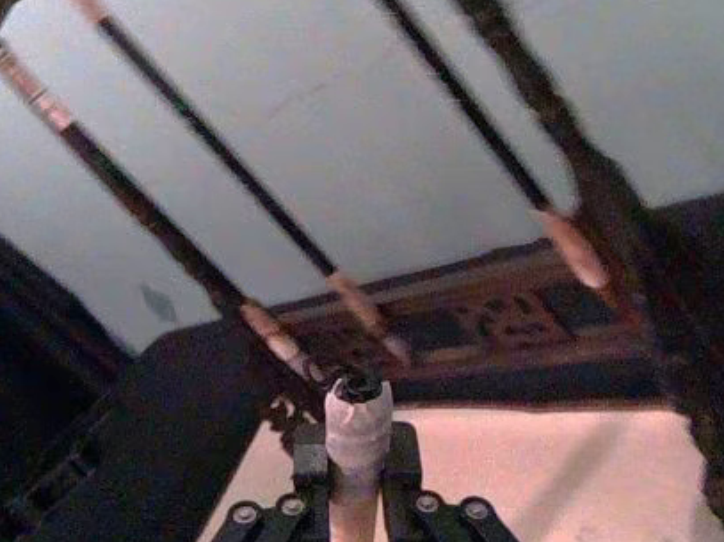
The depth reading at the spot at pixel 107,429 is 421 mm.
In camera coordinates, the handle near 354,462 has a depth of 151 mm.
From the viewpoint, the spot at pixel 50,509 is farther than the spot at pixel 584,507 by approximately 79 mm.
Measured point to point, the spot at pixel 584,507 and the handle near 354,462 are 209 mm apart.
